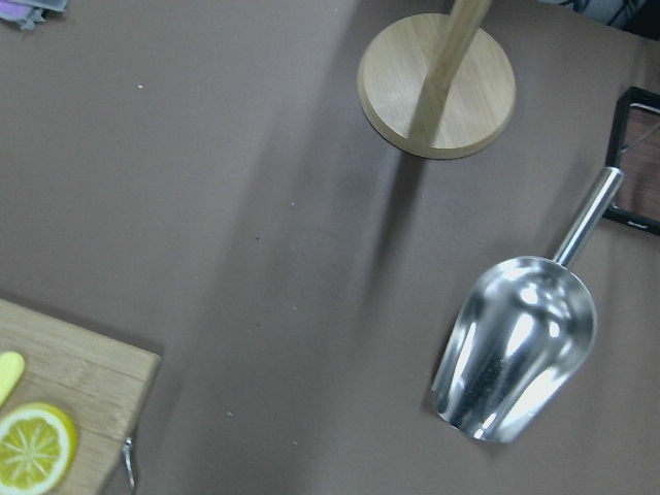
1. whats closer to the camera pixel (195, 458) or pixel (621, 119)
pixel (195, 458)
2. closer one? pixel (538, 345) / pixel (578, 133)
pixel (538, 345)
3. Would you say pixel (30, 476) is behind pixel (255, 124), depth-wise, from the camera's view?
no
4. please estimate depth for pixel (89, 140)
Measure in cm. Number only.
43.0
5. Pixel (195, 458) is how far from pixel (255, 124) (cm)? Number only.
28.8
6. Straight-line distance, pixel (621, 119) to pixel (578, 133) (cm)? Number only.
4.2
